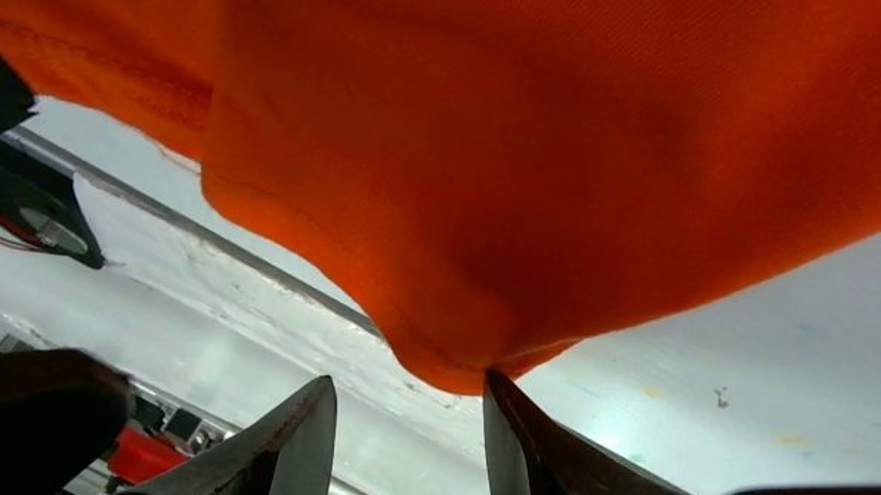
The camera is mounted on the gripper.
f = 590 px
Operator: Say how far the tool tip is from the orange cloth at pixel 540,148. Reply in plain English.
Robot: The straight-line distance between the gripper tips and the orange cloth at pixel 540,148 is 74 millimeters.
